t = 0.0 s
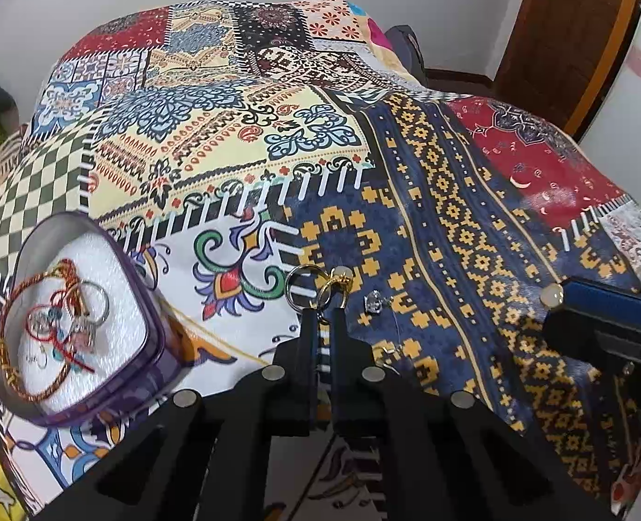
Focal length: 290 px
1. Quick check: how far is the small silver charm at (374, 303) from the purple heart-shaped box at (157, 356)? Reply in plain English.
The vector from the small silver charm at (374, 303) to the purple heart-shaped box at (157, 356) has a length of 97 millimeters.
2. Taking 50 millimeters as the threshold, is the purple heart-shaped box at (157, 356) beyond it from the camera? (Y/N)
Y
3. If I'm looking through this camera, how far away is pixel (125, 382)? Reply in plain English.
From the lens, pixel (125, 382) is about 76 millimeters away.
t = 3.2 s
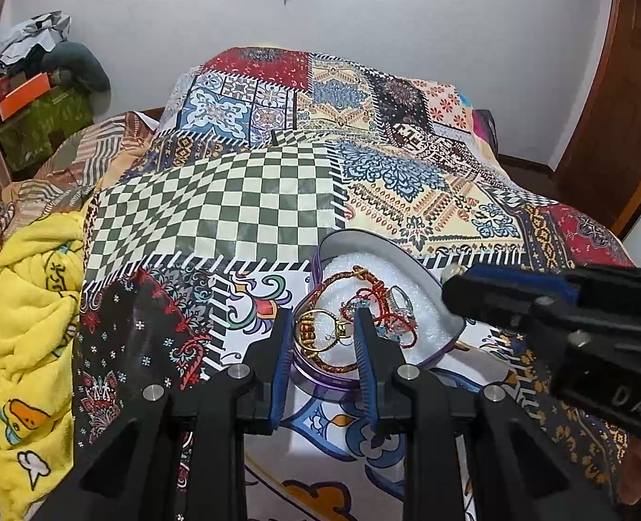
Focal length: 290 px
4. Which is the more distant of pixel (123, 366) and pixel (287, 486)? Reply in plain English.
Comparing how far pixel (123, 366) and pixel (287, 486) are from the camera, the farther is pixel (123, 366).
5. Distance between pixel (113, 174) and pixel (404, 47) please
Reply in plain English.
A string stretched from pixel (113, 174) to pixel (404, 47) would measure 1375 millimeters.
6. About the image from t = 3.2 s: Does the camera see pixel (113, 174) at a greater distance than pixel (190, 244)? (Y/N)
Y
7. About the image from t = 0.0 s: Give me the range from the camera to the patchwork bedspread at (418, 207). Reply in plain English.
The scene depth at the patchwork bedspread at (418, 207) is 151 millimeters.
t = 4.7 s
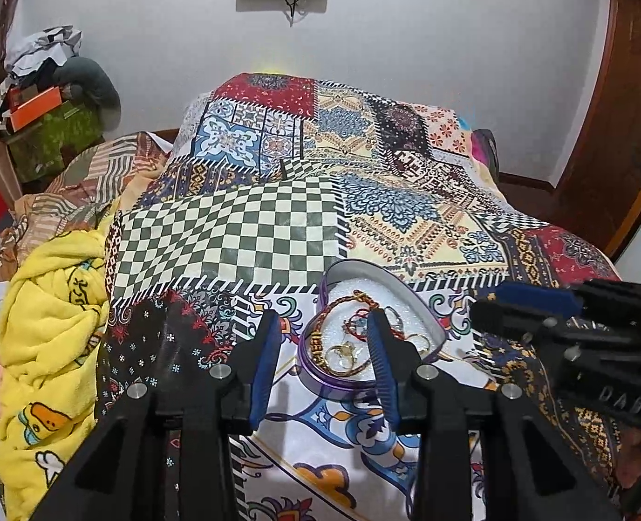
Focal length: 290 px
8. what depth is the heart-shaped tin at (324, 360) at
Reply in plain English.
In camera coordinates, the heart-shaped tin at (324, 360) has a depth of 169 millimeters.
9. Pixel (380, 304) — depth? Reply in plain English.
From the viewpoint of this photo, pixel (380, 304) is 210 millimeters away.
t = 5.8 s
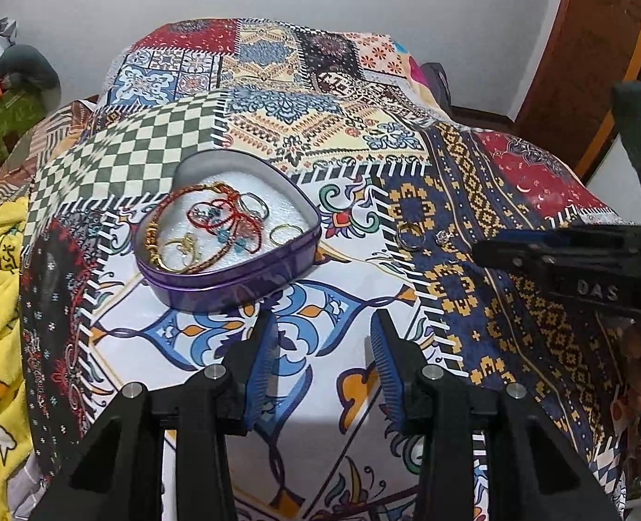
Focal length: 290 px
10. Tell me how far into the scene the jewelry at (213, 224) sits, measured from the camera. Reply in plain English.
Looking through the camera, the jewelry at (213, 224) is about 150 millimeters away.
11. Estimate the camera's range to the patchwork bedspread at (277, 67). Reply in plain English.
The camera's distance to the patchwork bedspread at (277, 67) comes out to 479 millimeters.
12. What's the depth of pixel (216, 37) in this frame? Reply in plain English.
Pixel (216, 37) sits 473 millimeters from the camera.
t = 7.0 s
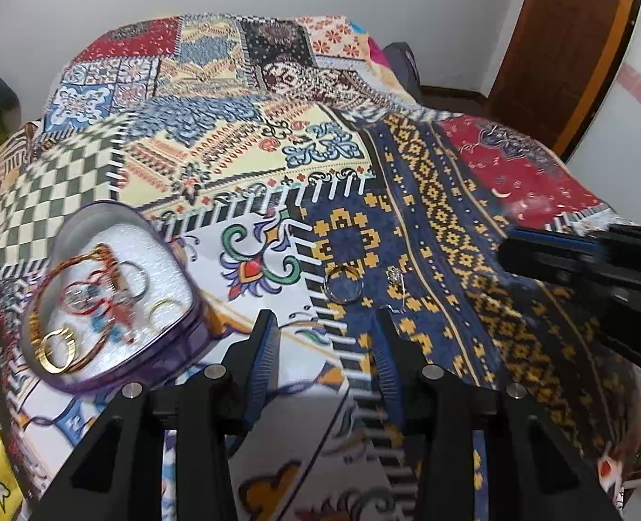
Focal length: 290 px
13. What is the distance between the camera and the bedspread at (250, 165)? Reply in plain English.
The camera sees the bedspread at (250, 165) at a depth of 165 millimeters.
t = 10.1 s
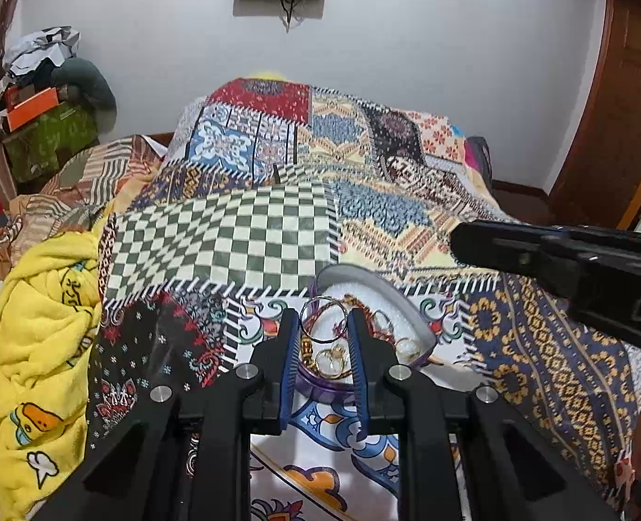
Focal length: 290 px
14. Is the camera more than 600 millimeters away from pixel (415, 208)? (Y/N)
N
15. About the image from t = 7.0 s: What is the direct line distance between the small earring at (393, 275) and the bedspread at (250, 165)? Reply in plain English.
Between the small earring at (393, 275) and the bedspread at (250, 165), the distance is 109 millimeters.
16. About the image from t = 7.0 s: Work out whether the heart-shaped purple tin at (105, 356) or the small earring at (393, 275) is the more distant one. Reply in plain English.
Of the heart-shaped purple tin at (105, 356) and the small earring at (393, 275), the one sitting further away is the small earring.
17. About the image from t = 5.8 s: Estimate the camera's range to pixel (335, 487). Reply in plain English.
Pixel (335, 487) lies at roughly 95 millimeters from the camera.
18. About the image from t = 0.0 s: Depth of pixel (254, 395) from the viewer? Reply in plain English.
From the lens, pixel (254, 395) is about 72 millimeters away.
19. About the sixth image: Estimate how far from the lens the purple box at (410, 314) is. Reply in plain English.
The purple box at (410, 314) appears at a camera distance of 205 millimeters.
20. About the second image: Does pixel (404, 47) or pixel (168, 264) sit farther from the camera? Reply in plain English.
Of pixel (404, 47) and pixel (168, 264), the more distant from the viewpoint is pixel (404, 47).
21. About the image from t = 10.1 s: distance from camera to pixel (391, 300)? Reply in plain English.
The z-distance from the camera to pixel (391, 300) is 217 millimeters.
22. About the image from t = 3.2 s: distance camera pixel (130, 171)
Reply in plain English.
The distance from the camera to pixel (130, 171) is 363 millimeters.
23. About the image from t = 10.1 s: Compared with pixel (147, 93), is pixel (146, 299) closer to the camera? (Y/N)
Y
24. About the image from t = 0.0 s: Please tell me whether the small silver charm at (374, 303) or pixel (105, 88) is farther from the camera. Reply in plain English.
Between pixel (105, 88) and the small silver charm at (374, 303), the one that lies farther from the camera is pixel (105, 88).
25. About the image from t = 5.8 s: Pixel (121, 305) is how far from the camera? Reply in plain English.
The distance from the camera to pixel (121, 305) is 133 millimeters.
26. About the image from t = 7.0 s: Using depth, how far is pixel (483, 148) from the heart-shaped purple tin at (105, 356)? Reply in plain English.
The distance from pixel (483, 148) to the heart-shaped purple tin at (105, 356) is 302 millimeters.
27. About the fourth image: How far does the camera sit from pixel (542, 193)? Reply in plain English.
Pixel (542, 193) is at a depth of 211 millimeters.
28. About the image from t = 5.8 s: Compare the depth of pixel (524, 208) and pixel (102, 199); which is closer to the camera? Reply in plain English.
Of pixel (524, 208) and pixel (102, 199), the one in front from the camera's view is pixel (102, 199).
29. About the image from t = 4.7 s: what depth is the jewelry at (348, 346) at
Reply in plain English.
The jewelry at (348, 346) appears at a camera distance of 180 millimeters.
